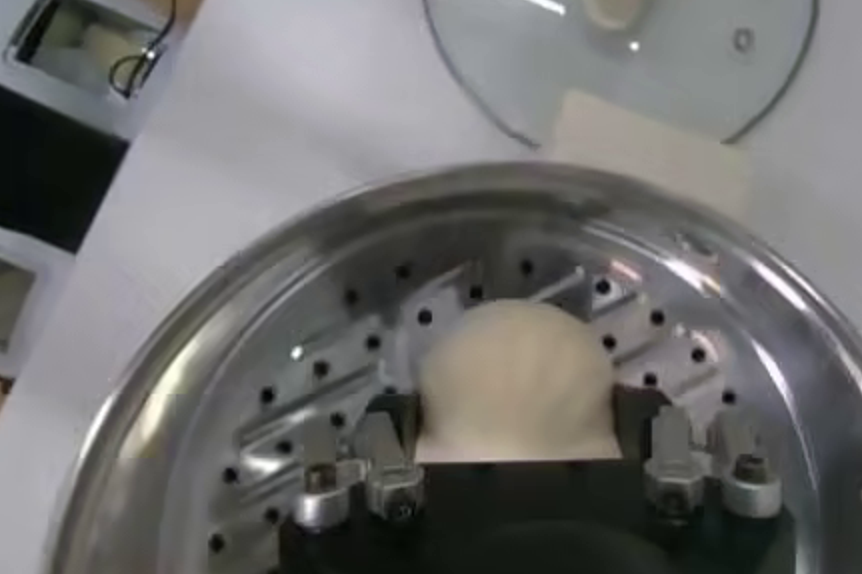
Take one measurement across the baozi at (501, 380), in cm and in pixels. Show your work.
Physical size ~ 6.9 cm
Opposite edges: (421, 382), (615, 379)
Size in pixels = sqrt((615 - 421)**2 + (382 - 379)**2) = 194 px
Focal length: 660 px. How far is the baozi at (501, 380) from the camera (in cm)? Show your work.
Distance = focal length * physical size / size in pixels = 660 * 6.9 / 194 = 23.5 cm
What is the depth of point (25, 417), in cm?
41.4
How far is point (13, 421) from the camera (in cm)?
41.3
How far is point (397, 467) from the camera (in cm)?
15.7
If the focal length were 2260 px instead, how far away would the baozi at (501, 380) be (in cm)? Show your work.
Distance = focal length * physical size / size in pixels = 2260 * 6.9 / 194 = 80.4 cm
